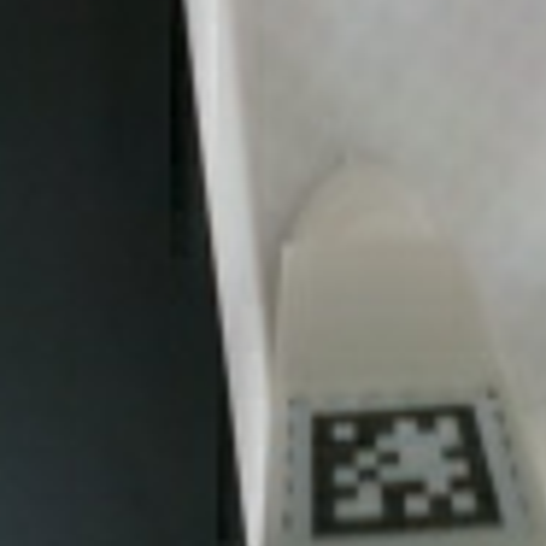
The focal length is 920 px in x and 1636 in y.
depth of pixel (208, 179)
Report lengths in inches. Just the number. 7.3
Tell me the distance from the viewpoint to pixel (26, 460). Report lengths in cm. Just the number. 19.6
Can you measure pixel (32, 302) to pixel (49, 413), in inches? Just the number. 0.5
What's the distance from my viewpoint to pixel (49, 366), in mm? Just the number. 193
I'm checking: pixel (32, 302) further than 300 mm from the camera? No
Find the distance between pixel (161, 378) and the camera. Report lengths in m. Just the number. 0.193
